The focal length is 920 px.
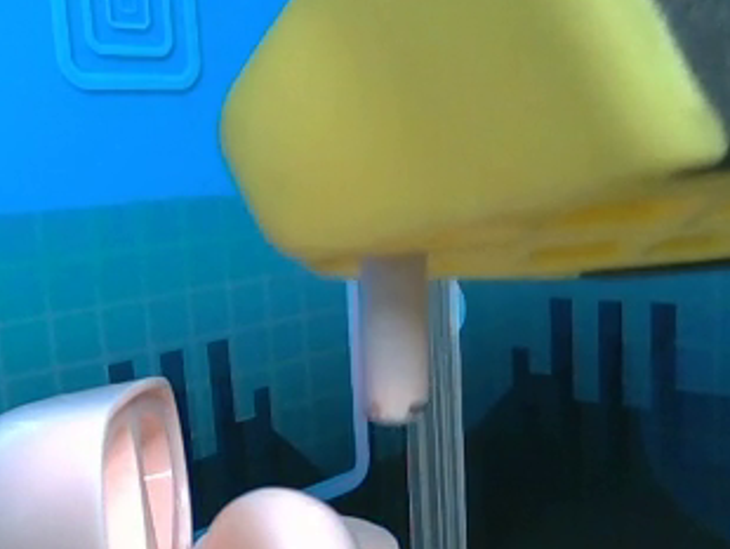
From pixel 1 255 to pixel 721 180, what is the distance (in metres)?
0.55

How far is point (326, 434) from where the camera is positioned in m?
0.76

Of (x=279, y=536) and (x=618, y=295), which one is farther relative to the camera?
(x=618, y=295)

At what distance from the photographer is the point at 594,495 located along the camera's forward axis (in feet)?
2.51

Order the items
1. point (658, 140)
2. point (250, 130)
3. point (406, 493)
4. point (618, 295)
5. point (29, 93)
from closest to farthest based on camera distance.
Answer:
point (658, 140), point (250, 130), point (29, 93), point (618, 295), point (406, 493)

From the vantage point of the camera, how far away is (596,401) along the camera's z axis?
752mm

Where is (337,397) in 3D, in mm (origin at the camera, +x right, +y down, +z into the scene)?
(-24, 104, 775)

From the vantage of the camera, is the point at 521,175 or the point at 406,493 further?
the point at 406,493

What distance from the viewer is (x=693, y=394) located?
0.70 metres

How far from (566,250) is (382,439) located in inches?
29.68

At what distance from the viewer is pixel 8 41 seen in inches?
21.80

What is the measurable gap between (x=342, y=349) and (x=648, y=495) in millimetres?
272

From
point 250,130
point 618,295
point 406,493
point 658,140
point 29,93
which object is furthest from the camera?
point 406,493

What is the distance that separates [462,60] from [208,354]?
624mm

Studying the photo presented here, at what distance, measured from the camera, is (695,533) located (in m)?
0.71

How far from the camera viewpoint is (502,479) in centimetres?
82.3

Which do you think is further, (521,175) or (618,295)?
(618,295)

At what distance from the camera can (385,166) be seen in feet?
0.23

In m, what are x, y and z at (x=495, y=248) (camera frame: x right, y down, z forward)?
(0.010, -0.002, 0.076)

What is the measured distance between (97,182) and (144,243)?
0.05 m

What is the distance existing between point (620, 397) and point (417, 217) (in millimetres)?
705

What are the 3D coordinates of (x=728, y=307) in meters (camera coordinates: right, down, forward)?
(0.260, 0.025, 0.676)

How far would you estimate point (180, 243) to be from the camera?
65.1 cm
